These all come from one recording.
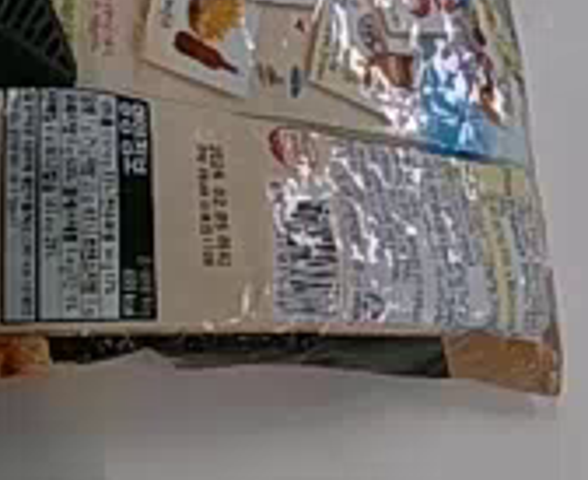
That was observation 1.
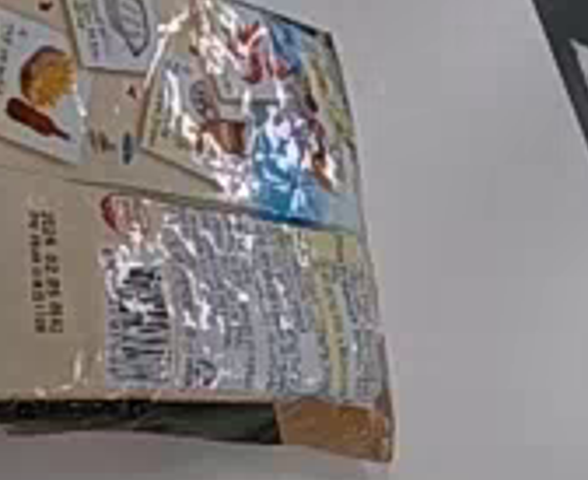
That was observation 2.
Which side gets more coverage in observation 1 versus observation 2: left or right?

left

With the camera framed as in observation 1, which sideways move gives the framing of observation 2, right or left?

right

